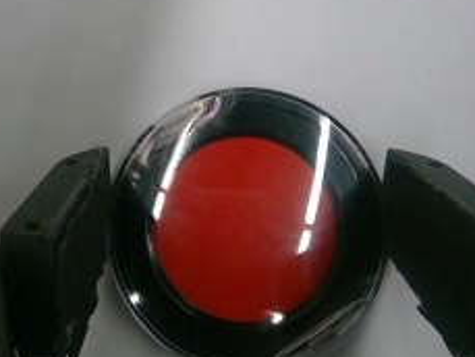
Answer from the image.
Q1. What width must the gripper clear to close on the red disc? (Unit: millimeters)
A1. 35

